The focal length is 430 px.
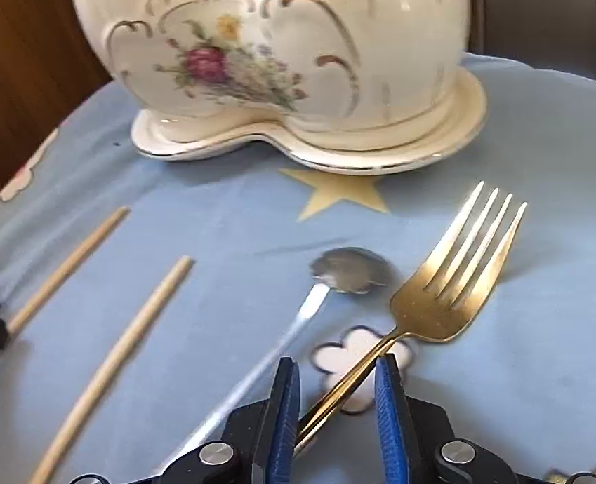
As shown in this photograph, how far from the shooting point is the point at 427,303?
138 mm

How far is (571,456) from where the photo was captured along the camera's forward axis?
0.093 m

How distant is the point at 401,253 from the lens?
0.156m

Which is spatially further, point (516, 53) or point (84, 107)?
point (516, 53)

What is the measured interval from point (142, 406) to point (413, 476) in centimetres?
10.5

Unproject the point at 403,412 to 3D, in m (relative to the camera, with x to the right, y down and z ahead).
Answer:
(0.023, 0.038, 0.090)

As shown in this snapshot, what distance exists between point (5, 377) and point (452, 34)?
9.28 inches

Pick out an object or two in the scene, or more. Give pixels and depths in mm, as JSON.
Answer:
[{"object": "silver spoon", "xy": [347, 269], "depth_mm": 153}, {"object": "gold fork", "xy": [446, 280], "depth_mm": 141}, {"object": "white floral ceramic utensil holder", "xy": [284, 12], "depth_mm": 122}]

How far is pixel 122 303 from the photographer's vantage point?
0.173 m

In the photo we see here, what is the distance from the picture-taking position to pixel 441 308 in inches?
5.34

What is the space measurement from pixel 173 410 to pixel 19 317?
0.112 metres

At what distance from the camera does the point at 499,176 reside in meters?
0.167

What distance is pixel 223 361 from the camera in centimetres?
14.4

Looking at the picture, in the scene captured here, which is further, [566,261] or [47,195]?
[47,195]

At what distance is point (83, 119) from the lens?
290 millimetres

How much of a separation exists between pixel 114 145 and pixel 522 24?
34.6 centimetres

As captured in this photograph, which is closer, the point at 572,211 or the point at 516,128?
the point at 572,211

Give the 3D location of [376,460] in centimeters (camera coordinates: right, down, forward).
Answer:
(2.1, 6.2, 11.0)
